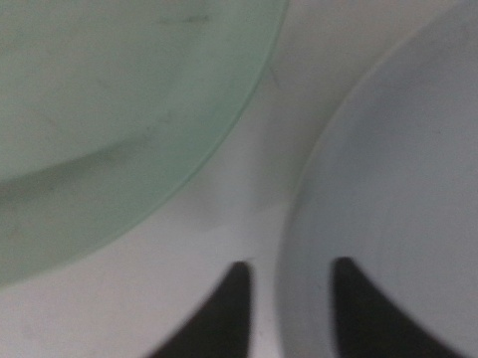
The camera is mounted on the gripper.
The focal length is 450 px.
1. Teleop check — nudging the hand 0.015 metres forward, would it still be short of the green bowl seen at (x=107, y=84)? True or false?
True.
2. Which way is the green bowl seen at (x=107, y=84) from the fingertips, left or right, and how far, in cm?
left by 5.2
